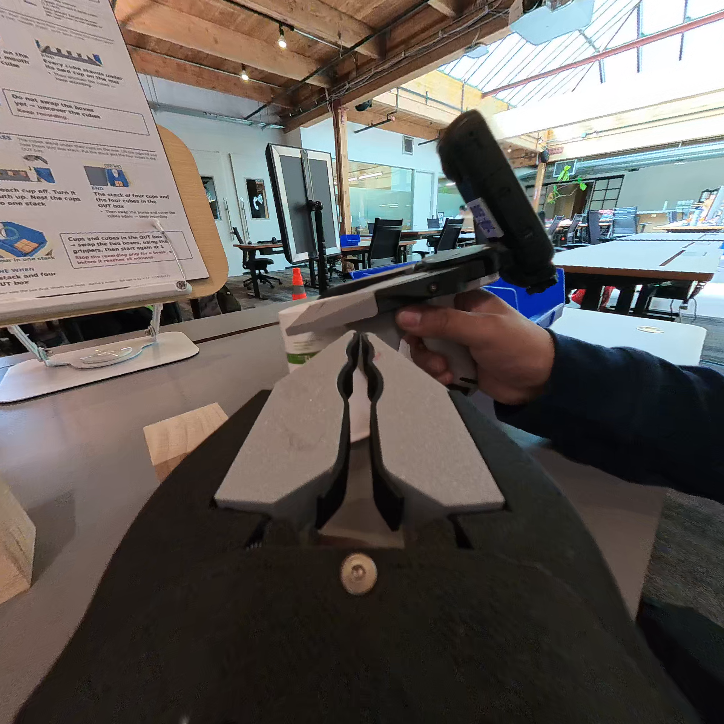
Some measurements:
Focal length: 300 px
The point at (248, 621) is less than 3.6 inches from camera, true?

yes

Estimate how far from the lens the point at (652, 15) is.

about 151.1 inches

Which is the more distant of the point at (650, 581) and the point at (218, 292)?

the point at (218, 292)

